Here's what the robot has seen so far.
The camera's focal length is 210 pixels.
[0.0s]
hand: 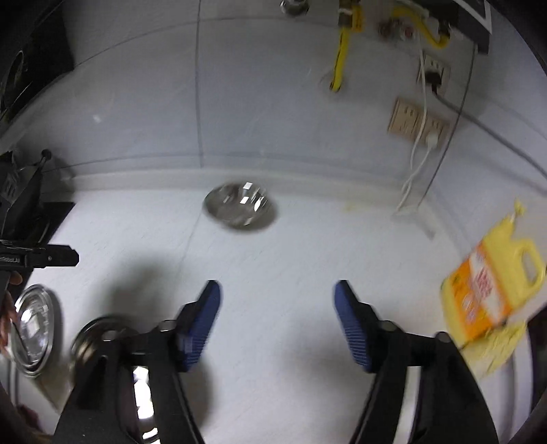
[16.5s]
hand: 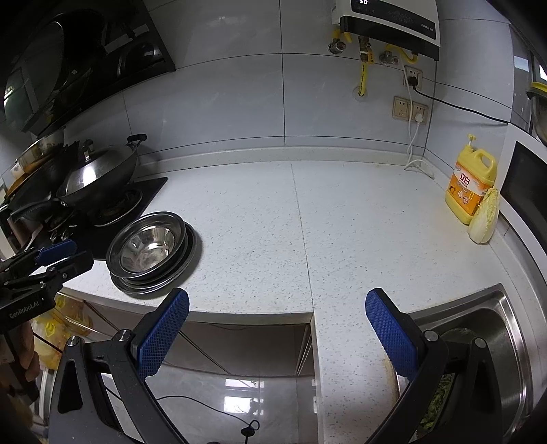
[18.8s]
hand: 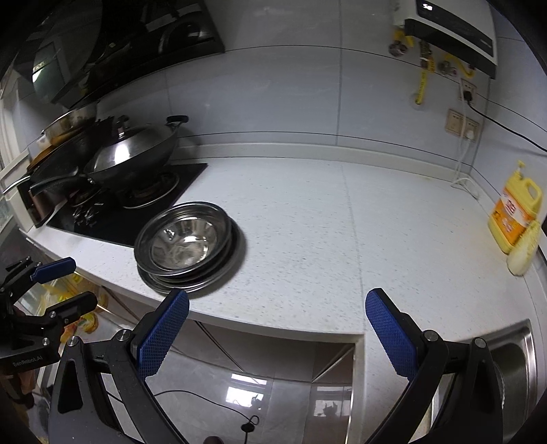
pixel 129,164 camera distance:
39.6 centimetres.
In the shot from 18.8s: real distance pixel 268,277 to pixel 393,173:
55.3 centimetres.
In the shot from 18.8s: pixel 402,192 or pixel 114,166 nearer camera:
Pixel 114,166.
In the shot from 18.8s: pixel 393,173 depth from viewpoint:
59.7 centimetres.
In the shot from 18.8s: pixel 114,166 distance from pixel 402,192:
76.5 centimetres.
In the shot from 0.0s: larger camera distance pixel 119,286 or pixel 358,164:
Pixel 358,164.
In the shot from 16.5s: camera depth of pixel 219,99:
57.6 centimetres.
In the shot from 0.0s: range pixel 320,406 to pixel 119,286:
33.7 centimetres.
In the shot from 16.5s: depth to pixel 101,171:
40.0 centimetres.
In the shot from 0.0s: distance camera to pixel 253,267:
32.1 centimetres.
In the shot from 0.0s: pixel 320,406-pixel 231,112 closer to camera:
Pixel 320,406.
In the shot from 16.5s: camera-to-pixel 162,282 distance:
31.4 centimetres.
